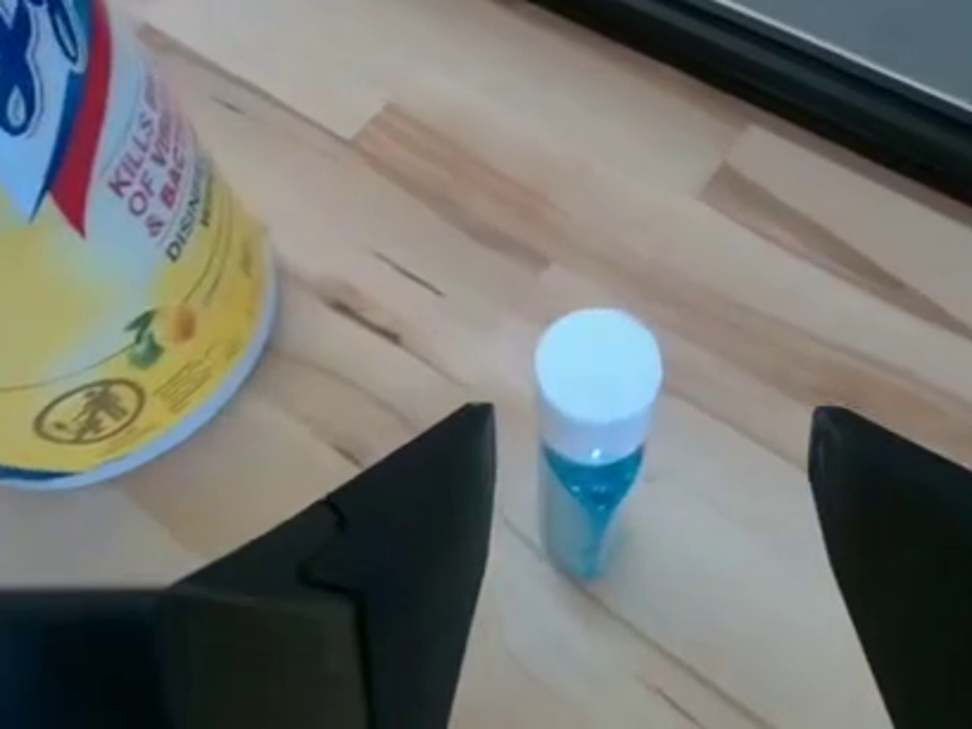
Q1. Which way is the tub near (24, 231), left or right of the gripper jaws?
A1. I'm going with left.

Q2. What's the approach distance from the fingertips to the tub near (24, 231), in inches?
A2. Roughly 1.8 in.

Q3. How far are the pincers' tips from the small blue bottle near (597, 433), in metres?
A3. About 0.026 m straight-line.

